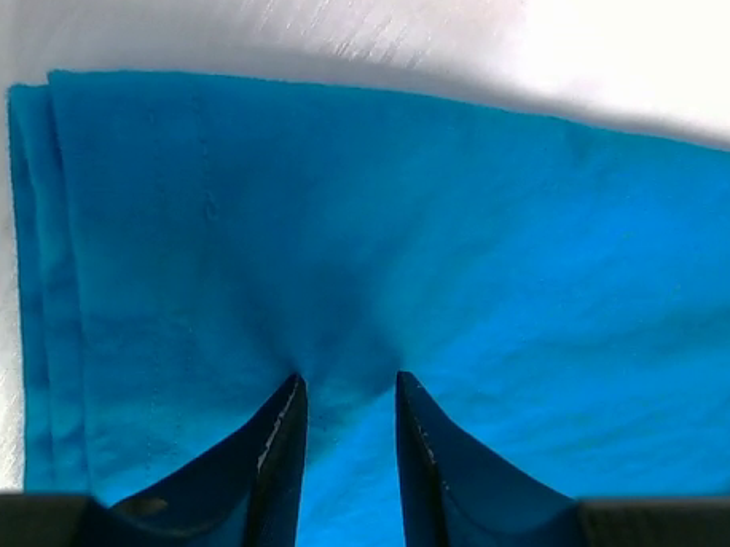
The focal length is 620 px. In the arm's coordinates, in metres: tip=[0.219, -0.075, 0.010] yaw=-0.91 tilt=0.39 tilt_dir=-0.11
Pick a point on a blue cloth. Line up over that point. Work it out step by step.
Blue cloth: pixel (627, 308)
Going straight down, the gripper lands at: (343, 385)
Error right in the picture ≈ 0.073 m
Error up in the picture ≈ 0.011 m
Picture right, in the arm's axes = (cos(yaw), sin(yaw)) = (cos(-0.91), sin(-0.91)) = (0.614, -0.790)
Picture up, in the arm's axes = (-sin(yaw), cos(yaw)) = (0.790, 0.614)
Move = error right × picture right + error up × picture up = 0.073 × (0.614, -0.790) + 0.011 × (0.790, 0.614) = (0.054, -0.051) m
New position = tip + move = (0.219, -0.075) + (0.054, -0.051) = (0.273, -0.126) m
Distance to move = √(0.054² + (-0.051)²) = 0.074 m
Lined up to begin with (within 0.02 m)? 0.074 ≥ 0.02, so no
